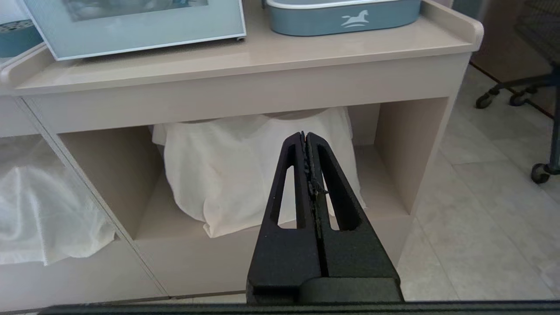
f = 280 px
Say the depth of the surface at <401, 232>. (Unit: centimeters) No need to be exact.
approx. 87 centimeters
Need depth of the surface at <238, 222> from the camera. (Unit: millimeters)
approx. 814 millimeters
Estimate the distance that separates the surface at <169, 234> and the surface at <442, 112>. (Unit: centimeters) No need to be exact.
approx. 78 centimeters
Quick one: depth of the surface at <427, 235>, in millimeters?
approx. 1200 millimeters
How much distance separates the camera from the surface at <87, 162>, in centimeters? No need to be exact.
approx. 66 centimeters
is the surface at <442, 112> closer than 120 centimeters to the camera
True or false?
true
